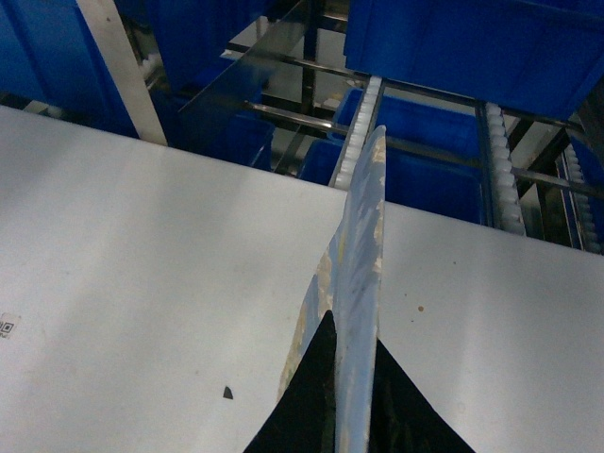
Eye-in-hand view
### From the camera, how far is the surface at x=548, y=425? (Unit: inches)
12 inches

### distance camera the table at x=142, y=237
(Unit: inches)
15 inches

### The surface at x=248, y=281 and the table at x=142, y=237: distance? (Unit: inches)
5 inches

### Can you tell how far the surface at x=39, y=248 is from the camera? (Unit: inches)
14 inches

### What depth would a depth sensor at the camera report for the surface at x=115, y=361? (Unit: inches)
12 inches

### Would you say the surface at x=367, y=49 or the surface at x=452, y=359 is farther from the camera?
the surface at x=367, y=49

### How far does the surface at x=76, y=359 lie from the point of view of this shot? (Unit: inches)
12 inches

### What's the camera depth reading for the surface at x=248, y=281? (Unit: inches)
14 inches

